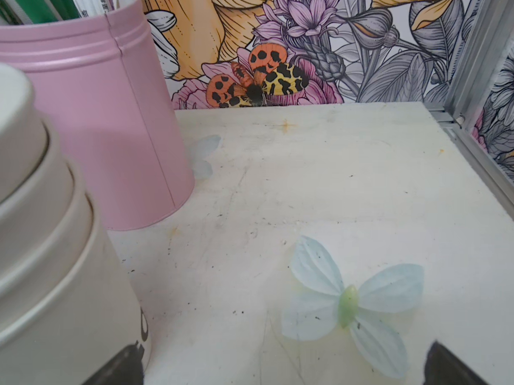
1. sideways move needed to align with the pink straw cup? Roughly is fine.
0.12 m left
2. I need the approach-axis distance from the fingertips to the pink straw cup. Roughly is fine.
0.12 m
